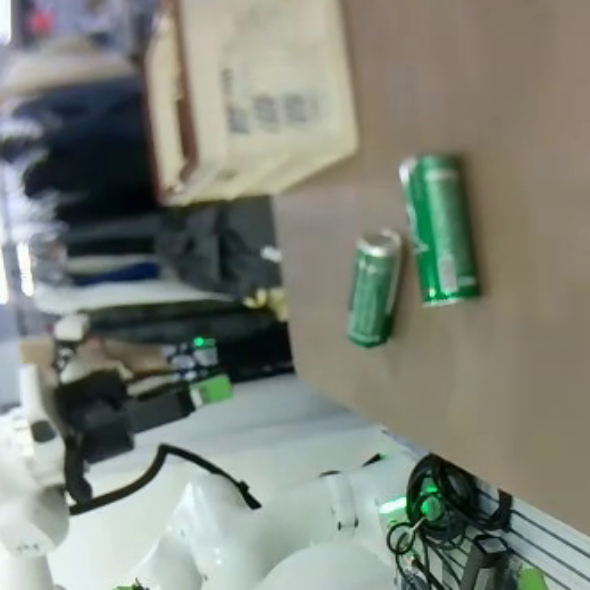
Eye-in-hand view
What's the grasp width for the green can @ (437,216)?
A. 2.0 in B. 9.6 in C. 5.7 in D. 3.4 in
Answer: A
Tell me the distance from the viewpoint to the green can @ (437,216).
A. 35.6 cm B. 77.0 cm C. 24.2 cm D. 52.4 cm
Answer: D
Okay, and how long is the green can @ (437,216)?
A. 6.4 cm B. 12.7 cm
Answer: B
